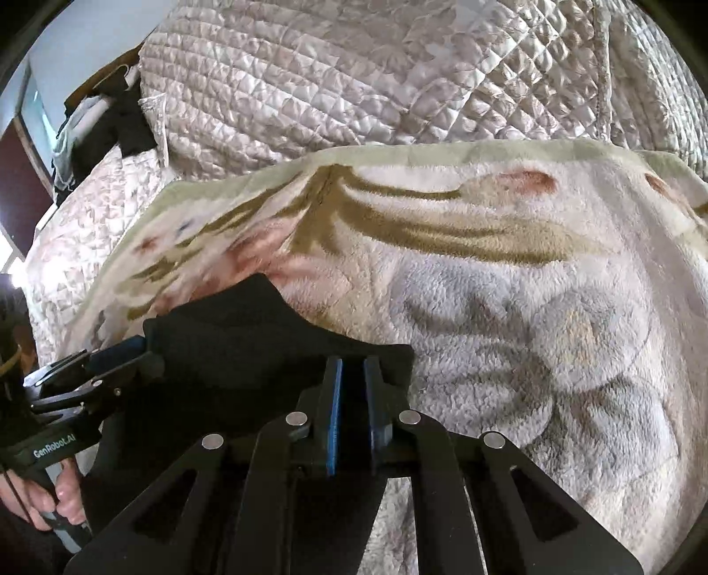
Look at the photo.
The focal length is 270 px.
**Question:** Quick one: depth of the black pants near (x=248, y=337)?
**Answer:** 5.8 inches

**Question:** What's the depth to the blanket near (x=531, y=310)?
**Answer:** 5.0 inches

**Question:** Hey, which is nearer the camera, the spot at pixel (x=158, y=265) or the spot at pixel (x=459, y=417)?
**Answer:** The spot at pixel (x=459, y=417)

